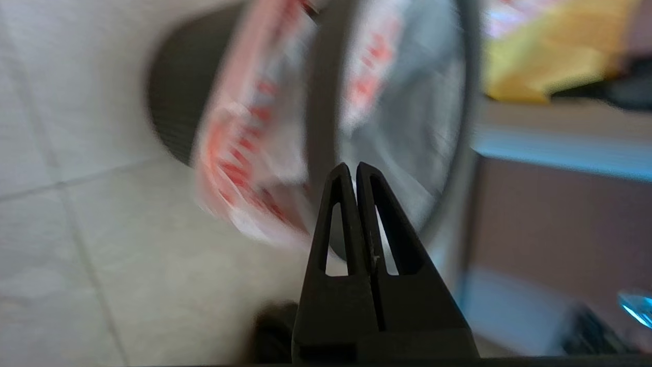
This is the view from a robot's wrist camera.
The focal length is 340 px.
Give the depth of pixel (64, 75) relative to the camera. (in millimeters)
About 317 mm from the camera.
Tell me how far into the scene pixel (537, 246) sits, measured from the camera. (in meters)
1.059 m from the camera.
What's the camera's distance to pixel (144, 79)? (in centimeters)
36.6 cm or so.
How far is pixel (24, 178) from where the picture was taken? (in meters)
Depth: 0.310 m.
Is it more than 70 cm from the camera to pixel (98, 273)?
no
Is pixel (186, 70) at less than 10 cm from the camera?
no
